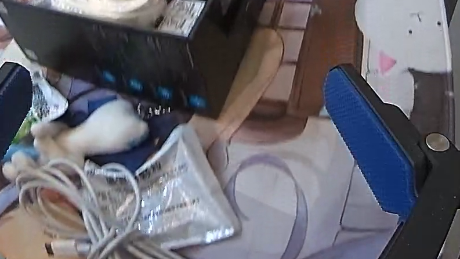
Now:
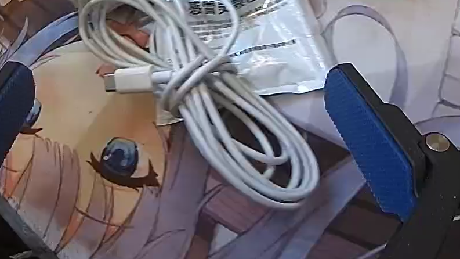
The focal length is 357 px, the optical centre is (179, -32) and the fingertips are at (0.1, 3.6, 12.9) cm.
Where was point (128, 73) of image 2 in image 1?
[60, 245]
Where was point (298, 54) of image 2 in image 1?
[202, 211]
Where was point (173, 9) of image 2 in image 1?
[86, 194]
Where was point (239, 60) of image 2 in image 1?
[151, 221]
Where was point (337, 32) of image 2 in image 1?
[239, 183]
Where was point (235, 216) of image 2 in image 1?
out of view
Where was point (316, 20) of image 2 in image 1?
[216, 179]
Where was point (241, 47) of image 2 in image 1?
[152, 210]
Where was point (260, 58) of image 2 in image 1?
[169, 219]
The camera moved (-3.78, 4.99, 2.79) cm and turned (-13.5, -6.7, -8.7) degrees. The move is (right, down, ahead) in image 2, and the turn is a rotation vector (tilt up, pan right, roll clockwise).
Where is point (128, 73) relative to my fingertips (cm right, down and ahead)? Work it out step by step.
In image 1: (60, 245)
Lens distortion: too large to triangulate
Estimated depth ≈ 12.9 cm
Right of the camera = (x − centre x) × depth / focal length = (128 − 179) × 12.9 / 357 = -1.8 cm
Down from the camera = (y − centre y) × depth / focal length = (73 − (-32)) × 12.9 / 357 = 3.8 cm
Offset = (right, down, depth) − fingertips = (-1.8, 3.8, 12.9) − (0.1, 3.6, 12.9) = (-1.9, 0.2, 0.0) cm
Would closing now pinch that exact spot? maybe
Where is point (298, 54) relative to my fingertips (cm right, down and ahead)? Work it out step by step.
In image 1: (202, 211)
Lens distortion: too large to triangulate
Estimated depth ≈ 14.7 cm
Right of the camera ≈ 5.2 cm
Down from the camera ≈ 3.8 cm
Offset = (right, down, depth) − fingertips = (5.2, 3.8, 14.7) − (0.1, 3.6, 12.9) = (5.1, 0.2, 1.8) cm
Would closing now pinch that exact spot? no
